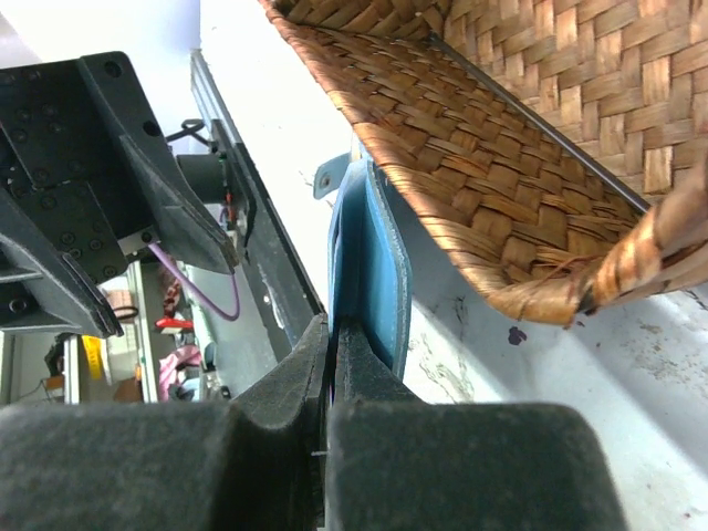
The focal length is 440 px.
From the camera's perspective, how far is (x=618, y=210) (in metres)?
0.116

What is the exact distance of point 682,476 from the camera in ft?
0.411

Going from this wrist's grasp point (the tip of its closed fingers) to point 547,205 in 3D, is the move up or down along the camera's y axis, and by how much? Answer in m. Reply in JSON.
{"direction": "up", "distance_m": 0.035}

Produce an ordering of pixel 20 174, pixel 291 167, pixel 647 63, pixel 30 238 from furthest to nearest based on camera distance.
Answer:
1. pixel 291 167
2. pixel 20 174
3. pixel 30 238
4. pixel 647 63

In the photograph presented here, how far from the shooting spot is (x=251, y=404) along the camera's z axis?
2.96 inches

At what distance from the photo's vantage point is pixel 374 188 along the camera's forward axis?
0.397ft

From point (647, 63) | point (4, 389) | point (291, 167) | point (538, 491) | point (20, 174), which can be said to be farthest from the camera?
point (4, 389)

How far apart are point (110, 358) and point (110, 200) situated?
2254 mm

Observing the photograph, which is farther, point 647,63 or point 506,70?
point 506,70

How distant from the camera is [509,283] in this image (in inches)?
2.94

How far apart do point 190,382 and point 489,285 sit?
7.205 feet

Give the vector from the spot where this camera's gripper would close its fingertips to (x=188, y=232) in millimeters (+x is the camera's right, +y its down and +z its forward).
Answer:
(-69, -35, 42)

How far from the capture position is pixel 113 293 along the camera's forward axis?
2.356 meters

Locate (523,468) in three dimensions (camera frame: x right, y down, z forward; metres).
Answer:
(0.012, 0.014, 0.030)

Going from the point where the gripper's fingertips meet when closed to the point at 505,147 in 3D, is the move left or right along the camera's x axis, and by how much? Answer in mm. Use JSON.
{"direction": "right", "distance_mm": 50}

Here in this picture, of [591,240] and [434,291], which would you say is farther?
[434,291]

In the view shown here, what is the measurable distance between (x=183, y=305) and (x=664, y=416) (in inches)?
111.87

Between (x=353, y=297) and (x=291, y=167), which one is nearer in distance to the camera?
(x=353, y=297)

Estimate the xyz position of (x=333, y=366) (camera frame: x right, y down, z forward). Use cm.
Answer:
(-0.6, 2.3, 10.2)

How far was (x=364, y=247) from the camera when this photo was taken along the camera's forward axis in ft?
0.400

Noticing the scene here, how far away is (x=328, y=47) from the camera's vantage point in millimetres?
143

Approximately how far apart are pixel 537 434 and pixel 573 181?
0.110 meters

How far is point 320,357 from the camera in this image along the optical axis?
0.104 meters

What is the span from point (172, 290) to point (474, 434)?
311.9 cm

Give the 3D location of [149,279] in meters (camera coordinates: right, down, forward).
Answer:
(-1.312, 0.066, 2.727)

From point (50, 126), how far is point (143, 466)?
223 millimetres

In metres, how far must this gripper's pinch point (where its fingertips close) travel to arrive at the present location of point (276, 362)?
0.358
